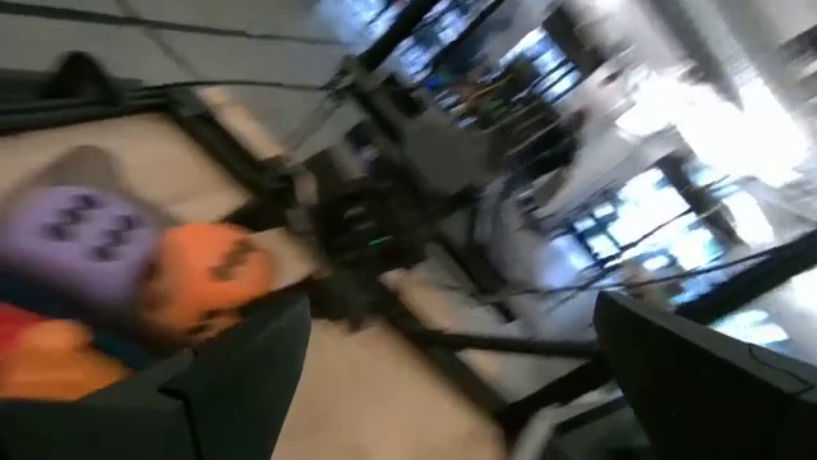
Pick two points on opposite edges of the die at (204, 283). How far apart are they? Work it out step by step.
Actual size ≈ 8.1 cm
Opposite edges: (153, 267), (251, 299)
Size in pixels = √((251 − 153)² + (299 − 267)²) = 103 px
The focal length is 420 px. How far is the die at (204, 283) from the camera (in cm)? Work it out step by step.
Distance = focal length × actual size / size in pixels = 420 × 8.1 / 103 = 33.0 cm
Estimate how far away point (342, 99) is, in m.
1.003
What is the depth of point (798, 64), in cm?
322.5
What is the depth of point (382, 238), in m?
0.360
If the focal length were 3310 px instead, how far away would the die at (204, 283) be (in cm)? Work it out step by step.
Distance = focal length × actual size / size in pixels = 3310 × 8.1 / 103 = 260.3 cm
